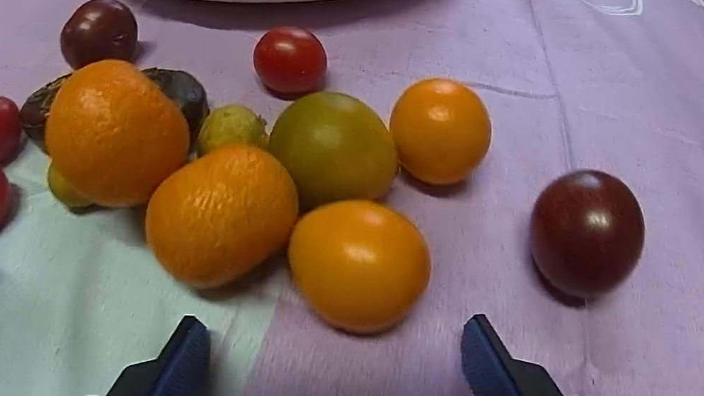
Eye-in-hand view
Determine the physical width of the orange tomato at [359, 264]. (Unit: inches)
1.5 inches
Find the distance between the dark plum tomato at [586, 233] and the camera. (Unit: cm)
11.7 centimetres
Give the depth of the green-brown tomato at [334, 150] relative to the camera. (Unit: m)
0.129 metres
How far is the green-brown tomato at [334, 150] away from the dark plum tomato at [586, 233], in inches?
3.2 inches
